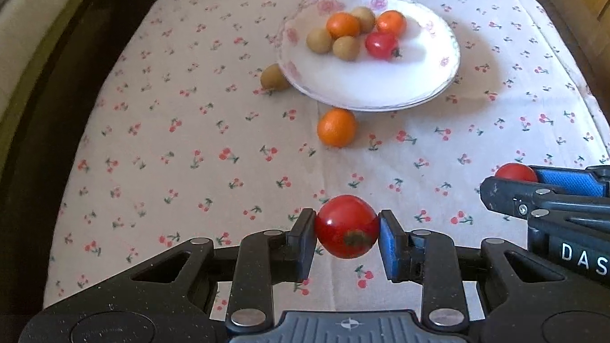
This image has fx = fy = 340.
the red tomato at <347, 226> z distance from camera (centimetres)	13.6
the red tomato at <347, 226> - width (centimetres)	2.8
